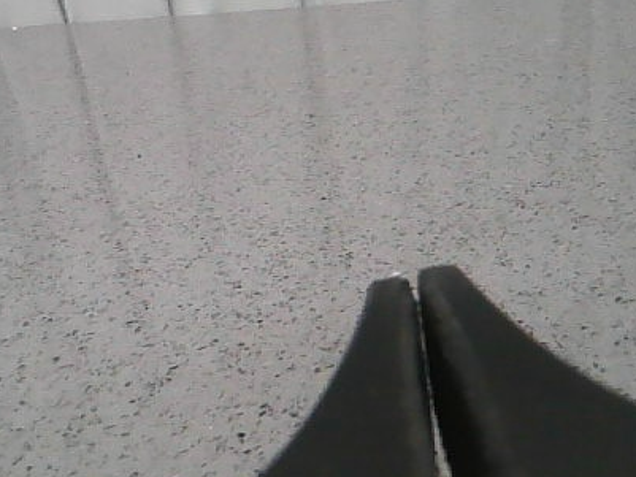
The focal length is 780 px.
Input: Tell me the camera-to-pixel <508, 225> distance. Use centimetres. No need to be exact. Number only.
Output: 35
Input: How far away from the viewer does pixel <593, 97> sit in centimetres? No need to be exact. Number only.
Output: 47
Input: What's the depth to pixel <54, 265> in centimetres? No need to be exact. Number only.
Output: 36
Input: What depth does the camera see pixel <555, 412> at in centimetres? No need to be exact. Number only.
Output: 7
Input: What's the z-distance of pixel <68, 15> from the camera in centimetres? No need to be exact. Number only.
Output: 76
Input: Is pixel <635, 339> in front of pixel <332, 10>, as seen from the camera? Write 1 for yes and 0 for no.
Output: 1
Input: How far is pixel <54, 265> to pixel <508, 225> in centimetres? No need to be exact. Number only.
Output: 20
